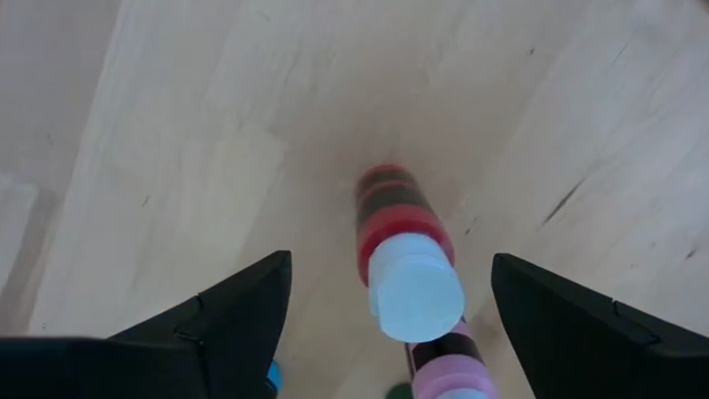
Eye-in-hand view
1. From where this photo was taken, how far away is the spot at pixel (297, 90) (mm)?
Around 178 mm.
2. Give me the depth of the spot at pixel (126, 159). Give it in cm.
Around 18.8 cm.
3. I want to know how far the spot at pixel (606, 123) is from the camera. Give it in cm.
Around 18.6 cm.
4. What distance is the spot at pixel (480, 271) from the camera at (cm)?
Around 21.3 cm.
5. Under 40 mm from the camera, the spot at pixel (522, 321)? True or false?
False.
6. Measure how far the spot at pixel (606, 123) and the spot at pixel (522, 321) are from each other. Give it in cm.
Around 14.8 cm.
